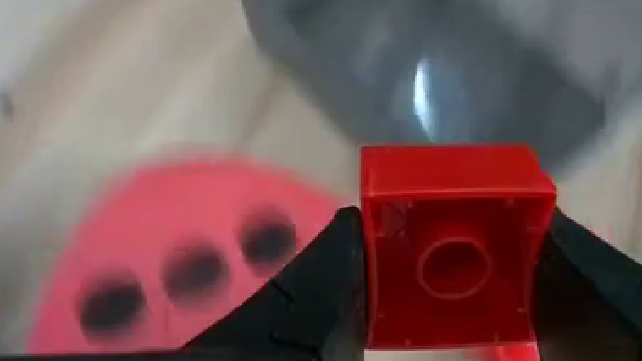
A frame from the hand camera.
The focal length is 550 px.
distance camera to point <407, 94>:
278 mm.
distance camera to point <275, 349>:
60 mm.
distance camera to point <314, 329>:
65 mm.
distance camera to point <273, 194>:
167 mm.
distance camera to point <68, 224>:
254 mm.
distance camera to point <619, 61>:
283 mm.
